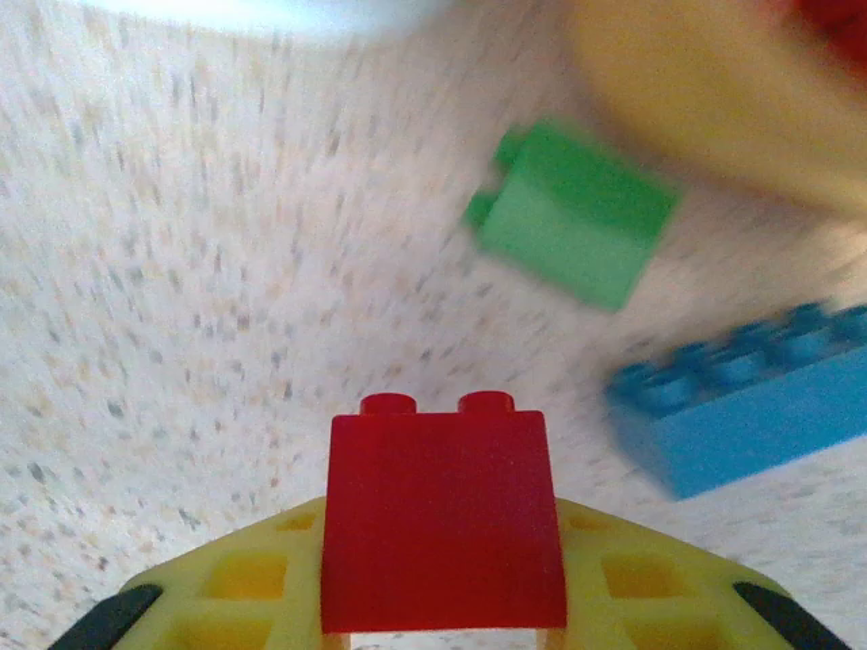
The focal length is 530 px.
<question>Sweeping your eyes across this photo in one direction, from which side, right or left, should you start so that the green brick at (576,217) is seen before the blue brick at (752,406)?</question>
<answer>left</answer>
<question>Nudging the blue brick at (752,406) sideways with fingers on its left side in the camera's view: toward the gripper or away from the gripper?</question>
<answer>away from the gripper</answer>
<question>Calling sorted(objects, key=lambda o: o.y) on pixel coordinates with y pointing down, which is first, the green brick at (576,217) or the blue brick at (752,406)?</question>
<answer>the green brick</answer>
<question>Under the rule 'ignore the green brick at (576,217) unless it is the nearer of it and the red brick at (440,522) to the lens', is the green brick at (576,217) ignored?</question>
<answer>yes</answer>
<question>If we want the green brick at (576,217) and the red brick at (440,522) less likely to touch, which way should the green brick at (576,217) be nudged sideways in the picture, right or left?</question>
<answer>right</answer>
